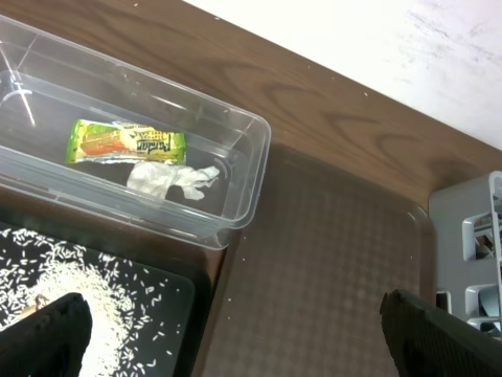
Q1. I need the length of the snack wrapper.
A1. approx. 13.4 cm

Q2. Range to the snack wrapper?
A2. approx. 41.0 cm

